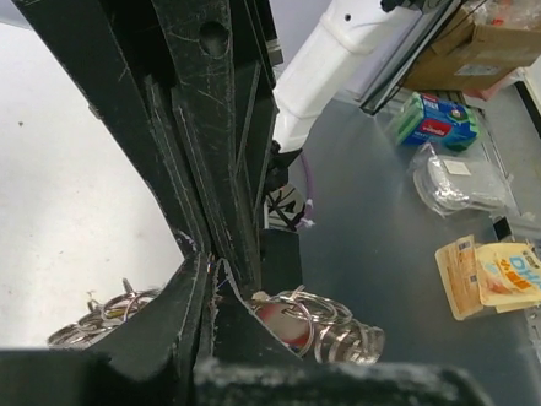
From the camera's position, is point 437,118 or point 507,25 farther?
point 507,25

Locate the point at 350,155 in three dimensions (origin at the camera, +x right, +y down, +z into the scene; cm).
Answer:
(13.1, -7.9, 82.4)

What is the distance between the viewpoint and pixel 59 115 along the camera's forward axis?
2.118 feet

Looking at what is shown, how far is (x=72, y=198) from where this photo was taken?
1.920 feet

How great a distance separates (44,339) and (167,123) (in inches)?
17.19

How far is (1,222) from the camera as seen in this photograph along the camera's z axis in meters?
0.533

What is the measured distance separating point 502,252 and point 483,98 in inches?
23.62

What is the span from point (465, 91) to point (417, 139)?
0.342 metres

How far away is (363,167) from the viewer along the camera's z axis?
818 mm

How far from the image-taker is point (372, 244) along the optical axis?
731 mm

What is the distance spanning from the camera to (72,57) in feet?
0.410

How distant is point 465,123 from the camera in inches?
33.48

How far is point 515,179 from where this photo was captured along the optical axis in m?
2.302

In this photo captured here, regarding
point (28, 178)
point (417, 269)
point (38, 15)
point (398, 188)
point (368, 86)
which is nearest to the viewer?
point (38, 15)

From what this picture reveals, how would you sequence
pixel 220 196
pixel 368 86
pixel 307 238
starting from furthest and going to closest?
pixel 368 86, pixel 307 238, pixel 220 196

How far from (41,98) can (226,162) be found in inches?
23.99

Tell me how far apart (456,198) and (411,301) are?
0.186 meters

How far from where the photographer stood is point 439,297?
724 mm

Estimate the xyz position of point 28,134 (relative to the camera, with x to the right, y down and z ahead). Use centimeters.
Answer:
(-32.0, -9.1, 61.1)

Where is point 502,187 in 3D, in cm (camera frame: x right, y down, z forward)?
(37.9, -2.6, 82.9)

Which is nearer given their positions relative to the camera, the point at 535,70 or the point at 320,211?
the point at 320,211

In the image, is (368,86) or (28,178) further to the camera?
(368,86)

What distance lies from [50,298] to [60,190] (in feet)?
0.475
